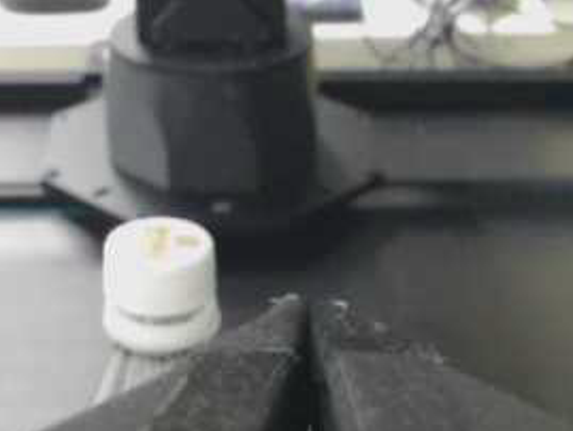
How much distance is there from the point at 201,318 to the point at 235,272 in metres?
0.348

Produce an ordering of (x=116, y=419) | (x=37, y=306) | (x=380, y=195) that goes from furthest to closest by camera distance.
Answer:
(x=380, y=195) > (x=37, y=306) > (x=116, y=419)

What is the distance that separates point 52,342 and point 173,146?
0.439 feet

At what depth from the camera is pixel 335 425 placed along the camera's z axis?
0.126 metres

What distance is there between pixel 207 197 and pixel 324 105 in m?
0.147

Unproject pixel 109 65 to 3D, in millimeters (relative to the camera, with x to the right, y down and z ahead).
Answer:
(-97, -82, 764)

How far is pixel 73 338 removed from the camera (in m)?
0.683

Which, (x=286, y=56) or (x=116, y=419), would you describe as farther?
(x=286, y=56)

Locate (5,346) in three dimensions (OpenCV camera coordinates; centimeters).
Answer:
(-13.8, 6.4, 67.8)

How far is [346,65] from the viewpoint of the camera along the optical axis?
41.95 inches

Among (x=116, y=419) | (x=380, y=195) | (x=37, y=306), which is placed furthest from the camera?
(x=380, y=195)

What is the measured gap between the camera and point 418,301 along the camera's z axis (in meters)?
0.713

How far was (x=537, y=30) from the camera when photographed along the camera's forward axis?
3.600 ft

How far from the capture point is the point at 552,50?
1.095 m

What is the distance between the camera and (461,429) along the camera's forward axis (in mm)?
105

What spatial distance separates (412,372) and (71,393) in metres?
0.537

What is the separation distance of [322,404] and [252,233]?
602mm

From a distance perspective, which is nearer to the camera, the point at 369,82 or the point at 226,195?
the point at 226,195

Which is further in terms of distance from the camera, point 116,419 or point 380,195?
point 380,195

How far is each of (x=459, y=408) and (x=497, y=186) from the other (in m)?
0.723

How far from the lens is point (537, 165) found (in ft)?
2.788

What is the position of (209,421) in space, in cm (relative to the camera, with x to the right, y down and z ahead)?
(-0.6, 1.6, 10.8)

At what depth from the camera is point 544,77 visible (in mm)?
935
